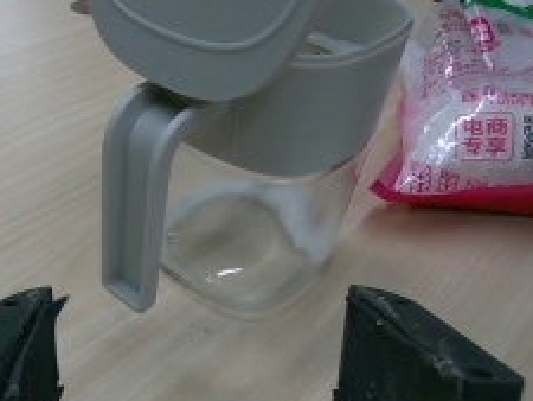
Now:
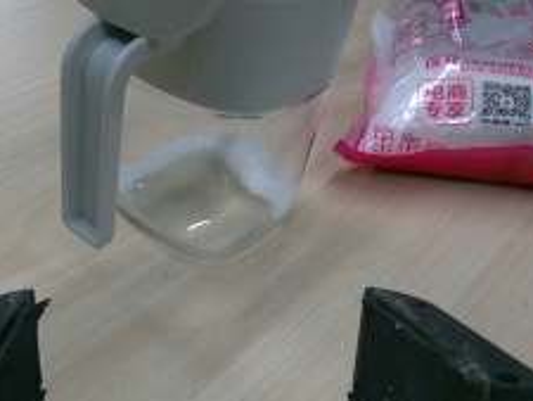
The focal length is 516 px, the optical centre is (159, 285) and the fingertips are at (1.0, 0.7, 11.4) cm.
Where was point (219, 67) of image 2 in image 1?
[262, 130]
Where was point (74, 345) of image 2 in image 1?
out of view
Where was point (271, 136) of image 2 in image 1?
[312, 194]
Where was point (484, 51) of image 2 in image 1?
[519, 77]
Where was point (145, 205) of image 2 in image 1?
[179, 254]
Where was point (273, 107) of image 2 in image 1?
[315, 169]
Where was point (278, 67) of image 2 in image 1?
[323, 131]
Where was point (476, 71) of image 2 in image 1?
[516, 104]
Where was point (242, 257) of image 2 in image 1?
[283, 309]
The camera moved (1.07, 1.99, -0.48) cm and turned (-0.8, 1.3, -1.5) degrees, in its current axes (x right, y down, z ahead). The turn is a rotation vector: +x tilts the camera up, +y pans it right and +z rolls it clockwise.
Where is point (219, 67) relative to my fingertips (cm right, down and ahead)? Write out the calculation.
In image 1: (262, 130)
Lens distortion: small
With the camera's turn undone = (262, 130) rotated by (0.8, -1.3, 1.5) degrees = (254, 125)
Shift in y = 125 - 67 = 58 px
Pixels from centre = 125 - 285 = -160 px
Depth = (focal length * move down - pixels from centre * move ahead) / shift = (516 * 1.99 - (-160) * (-0.48)) / 58 = (1026.84 - 76.8) / 58 = 950.04 / 58 = 16.4 cm
Right of the camera = (x - centre x) * depth / focal length = (219 - 159) * 16.4 / 516 = 1.9 cm
Down from the camera = (y - centre y) * depth / focal length = (67 - 285) * 16.4 / 516 = -6.9 cm
Offset = (right, down, depth) - fingertips = (1.9, -6.9, 16.4) - (1.0, 0.7, 11.4) = (0.9, -7.6, 5.0) cm
Between the fingers? no
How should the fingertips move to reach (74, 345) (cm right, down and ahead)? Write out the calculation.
In image 1: out of view, so can't triangulate
Depth by eye: about 18.4 cm
Right of the camera = (x - centre x) * depth / focal length = (74 - 159) * 18.4 / 516 = -3.0 cm
Down from the camera = (y - centre y) * depth / focal length = (345 - 285) * 18.4 / 516 = 2.1 cm
Offset = (right, down, depth) - fingertips = (-3.0, 2.1, 18.4) - (1.0, 0.7, 11.4) = (-4.0, 1.4, 7.0) cm
Between the fingers? no
